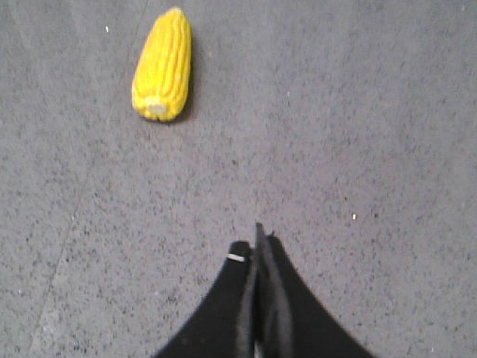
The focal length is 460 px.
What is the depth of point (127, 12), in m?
0.589
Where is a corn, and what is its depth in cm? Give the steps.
Pixel: (159, 86)
Opposite edges: (139, 61), (189, 66)
Size in pixels = √((189 − 139)² + (66 − 61)²) = 50 px
Actual size ≈ 4.8 cm
Depth = focal length × actual size ÷ size in pixels = 460 × 4.8 ÷ 50 = 44.2 cm
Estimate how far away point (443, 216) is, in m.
0.371
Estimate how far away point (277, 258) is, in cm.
10.1
